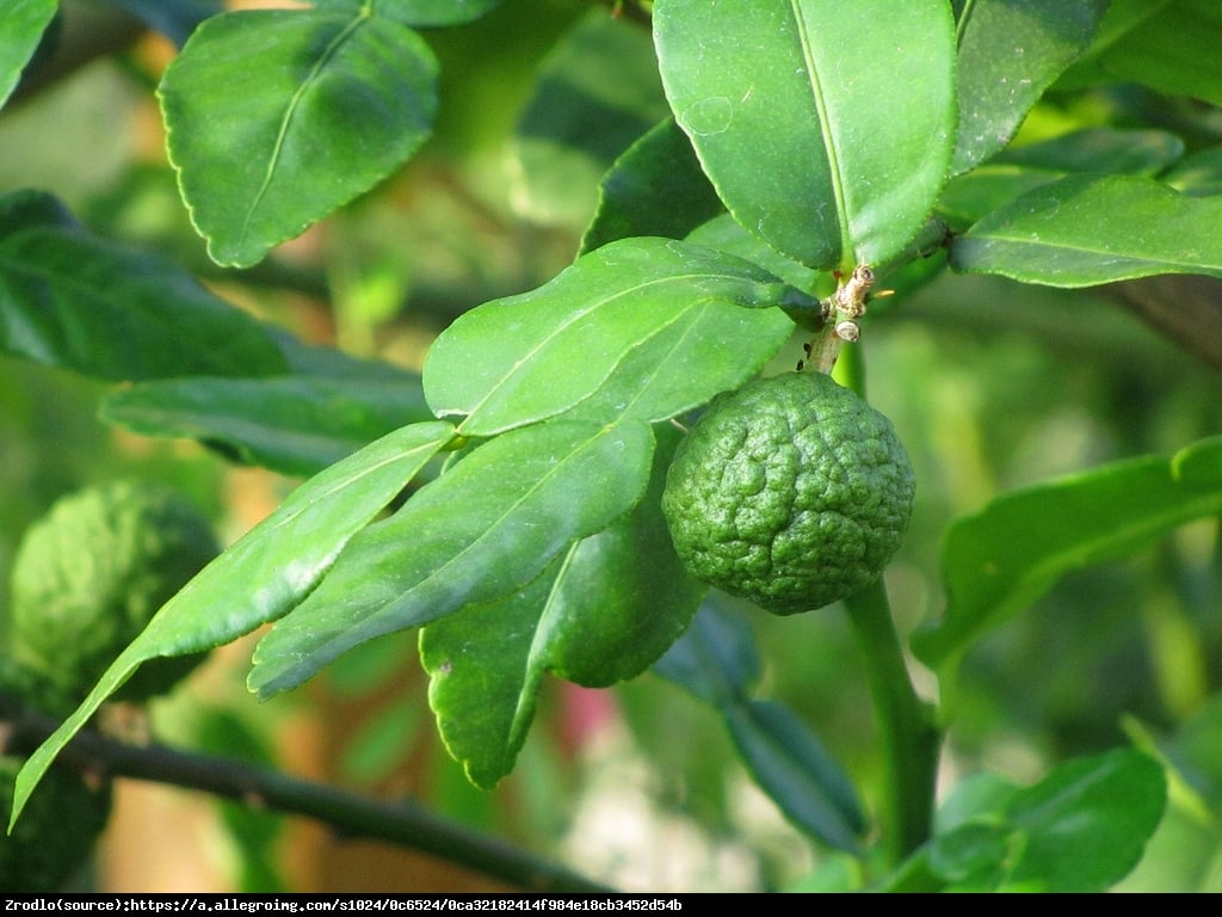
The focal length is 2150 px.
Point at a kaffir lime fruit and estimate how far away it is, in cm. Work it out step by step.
Pixel: (790, 494)
Edges: (667, 521), (909, 465)
Size in the image = √((909 − 667)² + (521 − 465)²) = 248 px
Physical size ≈ 4.4 cm
Depth = focal length × physical size ÷ size in the image = 2150 × 4.4 ÷ 248 = 38.1 cm
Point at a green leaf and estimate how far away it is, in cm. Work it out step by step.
Pixel: (261, 571)
Edges: (12, 806), (449, 424)
Size in the image = √((449 − 12)² + (806 − 424)²) = 580 px
Physical size ≈ 9.5 cm
Depth = focal length × physical size ÷ size in the image = 2150 × 9.5 ÷ 580 = 35.2 cm
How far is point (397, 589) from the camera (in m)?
0.368
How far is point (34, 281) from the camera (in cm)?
50.7
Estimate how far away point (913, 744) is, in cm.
52.1
